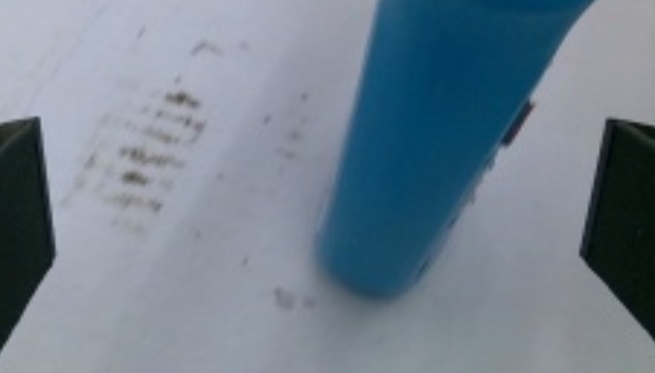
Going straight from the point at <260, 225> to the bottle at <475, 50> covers fourteen centimetres.
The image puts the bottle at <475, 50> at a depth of fourteen centimetres.
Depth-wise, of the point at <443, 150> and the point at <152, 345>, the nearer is the point at <443, 150>.
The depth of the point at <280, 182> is twenty-seven centimetres.
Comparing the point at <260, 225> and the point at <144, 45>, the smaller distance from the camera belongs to the point at <260, 225>.
